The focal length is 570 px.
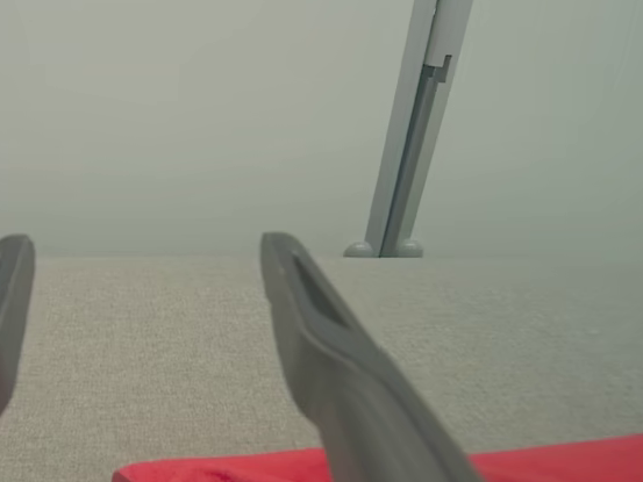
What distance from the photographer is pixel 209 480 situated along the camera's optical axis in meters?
0.241

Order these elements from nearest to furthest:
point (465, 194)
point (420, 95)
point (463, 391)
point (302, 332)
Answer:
1. point (302, 332)
2. point (463, 391)
3. point (420, 95)
4. point (465, 194)

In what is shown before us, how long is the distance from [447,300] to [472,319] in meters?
0.031

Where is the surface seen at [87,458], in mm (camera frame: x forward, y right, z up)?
(268, -113, -109)

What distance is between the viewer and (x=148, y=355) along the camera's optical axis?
13.66 inches

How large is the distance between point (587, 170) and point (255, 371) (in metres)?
0.723

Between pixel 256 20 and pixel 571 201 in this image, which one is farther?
pixel 571 201

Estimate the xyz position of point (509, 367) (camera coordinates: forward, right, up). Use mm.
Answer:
(404, 113, -79)

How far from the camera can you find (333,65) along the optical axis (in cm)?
73.1

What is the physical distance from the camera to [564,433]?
1.169 ft

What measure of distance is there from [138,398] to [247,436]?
0.064m

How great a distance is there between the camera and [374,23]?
0.724 m

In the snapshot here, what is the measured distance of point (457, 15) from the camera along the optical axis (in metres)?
0.759

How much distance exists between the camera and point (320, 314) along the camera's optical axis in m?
0.088

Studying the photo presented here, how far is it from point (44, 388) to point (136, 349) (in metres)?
0.065

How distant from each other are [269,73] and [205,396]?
48.3 centimetres

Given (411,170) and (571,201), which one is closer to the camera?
(411,170)

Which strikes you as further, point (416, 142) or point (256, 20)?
point (416, 142)

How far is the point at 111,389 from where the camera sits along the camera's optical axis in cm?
31.3

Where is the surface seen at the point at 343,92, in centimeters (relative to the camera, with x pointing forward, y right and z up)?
(75.2, 2.7, 19.0)

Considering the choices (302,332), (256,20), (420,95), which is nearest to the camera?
(302,332)

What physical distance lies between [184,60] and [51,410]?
1.594ft

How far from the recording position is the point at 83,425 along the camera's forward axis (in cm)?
28.5
